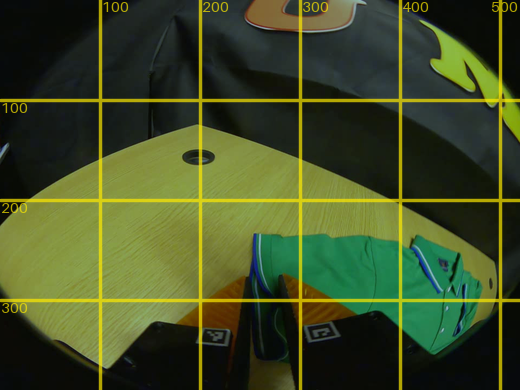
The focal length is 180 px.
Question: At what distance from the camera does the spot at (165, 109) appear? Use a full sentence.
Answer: From where the picture was taken, the spot at (165, 109) is about 41.4cm away.

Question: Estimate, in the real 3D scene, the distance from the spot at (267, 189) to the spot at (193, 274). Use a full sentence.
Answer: The straight-line distance between the spot at (267, 189) and the spot at (193, 274) is 14.4cm.

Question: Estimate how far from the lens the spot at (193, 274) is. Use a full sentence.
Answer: The spot at (193, 274) lies at roughly 11.7cm from the camera.

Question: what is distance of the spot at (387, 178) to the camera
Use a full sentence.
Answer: Measured from the camera, the spot at (387, 178) is 30.4cm away.

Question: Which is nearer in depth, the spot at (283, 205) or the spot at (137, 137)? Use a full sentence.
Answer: Looking at the spot at (283, 205) and the spot at (137, 137), what sits nearer the lens is the spot at (283, 205).

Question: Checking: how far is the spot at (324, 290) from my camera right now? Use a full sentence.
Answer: The camera sees the spot at (324, 290) at a depth of 12.0cm.

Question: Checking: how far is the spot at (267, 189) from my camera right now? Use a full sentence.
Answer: The camera is separated from the spot at (267, 189) by 22.0cm.

